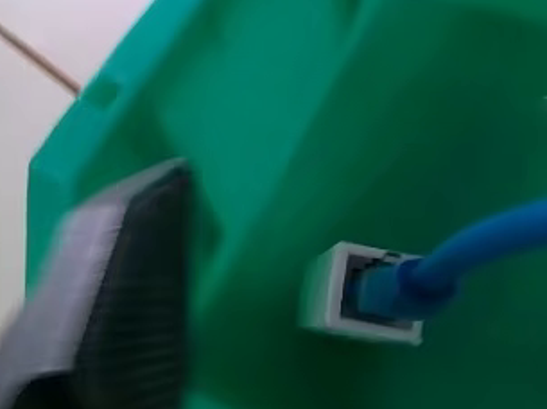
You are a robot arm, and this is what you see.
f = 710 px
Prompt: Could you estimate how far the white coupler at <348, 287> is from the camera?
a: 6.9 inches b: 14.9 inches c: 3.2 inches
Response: a

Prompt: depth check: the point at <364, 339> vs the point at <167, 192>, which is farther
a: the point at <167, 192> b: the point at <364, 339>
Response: b

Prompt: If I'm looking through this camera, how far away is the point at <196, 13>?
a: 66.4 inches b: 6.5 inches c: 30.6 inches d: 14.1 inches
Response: b

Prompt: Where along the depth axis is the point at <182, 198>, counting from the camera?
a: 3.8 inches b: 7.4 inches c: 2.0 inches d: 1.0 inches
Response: a

